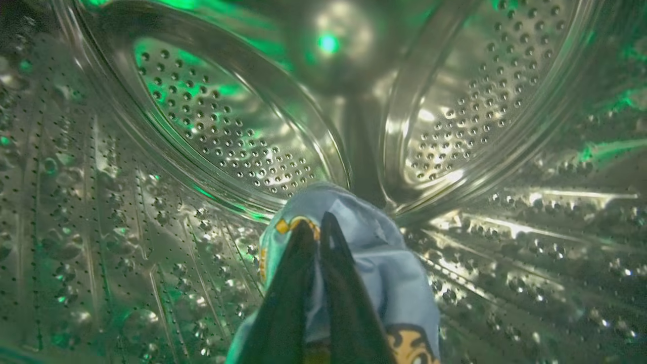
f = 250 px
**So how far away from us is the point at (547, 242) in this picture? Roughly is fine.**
21 cm

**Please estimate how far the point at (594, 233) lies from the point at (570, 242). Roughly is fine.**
2 cm

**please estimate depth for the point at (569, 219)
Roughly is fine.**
20 cm

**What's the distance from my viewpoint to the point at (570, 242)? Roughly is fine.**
20 cm

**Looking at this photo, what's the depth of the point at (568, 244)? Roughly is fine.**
20 cm

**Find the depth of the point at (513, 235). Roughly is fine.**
24 cm

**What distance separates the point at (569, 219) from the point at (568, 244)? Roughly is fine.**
2 cm

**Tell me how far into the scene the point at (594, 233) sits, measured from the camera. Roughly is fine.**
19 cm

